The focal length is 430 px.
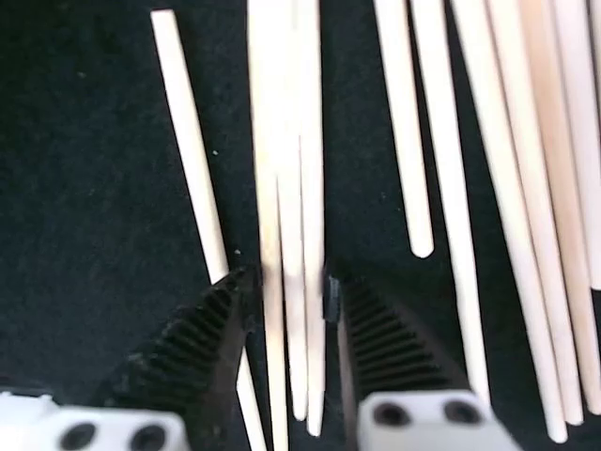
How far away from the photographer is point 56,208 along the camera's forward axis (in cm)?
12.1

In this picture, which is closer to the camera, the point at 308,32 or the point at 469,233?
the point at 308,32

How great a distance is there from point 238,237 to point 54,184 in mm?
52

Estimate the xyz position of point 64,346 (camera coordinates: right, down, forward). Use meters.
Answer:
(-0.079, 0.043, 0.147)

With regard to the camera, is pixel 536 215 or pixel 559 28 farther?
pixel 536 215

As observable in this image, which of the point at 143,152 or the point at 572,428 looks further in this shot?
the point at 572,428

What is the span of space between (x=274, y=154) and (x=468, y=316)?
74 millimetres

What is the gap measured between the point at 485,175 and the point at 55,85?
0.353 feet

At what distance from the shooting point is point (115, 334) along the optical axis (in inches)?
5.61

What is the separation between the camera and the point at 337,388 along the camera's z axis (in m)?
0.150

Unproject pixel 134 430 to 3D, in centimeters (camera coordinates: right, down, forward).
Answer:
(-2.7, 3.5, 7.2)

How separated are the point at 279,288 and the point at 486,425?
0.069 meters

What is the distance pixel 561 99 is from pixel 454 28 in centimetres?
2.9

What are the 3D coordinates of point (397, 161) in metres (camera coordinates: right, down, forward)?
(0.026, -0.015, 0.107)

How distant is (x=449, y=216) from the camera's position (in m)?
0.111

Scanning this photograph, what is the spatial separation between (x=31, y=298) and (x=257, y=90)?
10.1 centimetres

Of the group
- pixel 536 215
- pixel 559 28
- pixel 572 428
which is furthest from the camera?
pixel 572 428

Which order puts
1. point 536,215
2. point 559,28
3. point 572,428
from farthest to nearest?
point 572,428, point 536,215, point 559,28

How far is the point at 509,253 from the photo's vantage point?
118 millimetres

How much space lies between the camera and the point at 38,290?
5.35 inches

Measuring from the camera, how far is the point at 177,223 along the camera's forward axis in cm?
12.0

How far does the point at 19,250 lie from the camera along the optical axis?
12.9 centimetres

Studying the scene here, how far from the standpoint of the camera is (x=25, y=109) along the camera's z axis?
4.22 inches
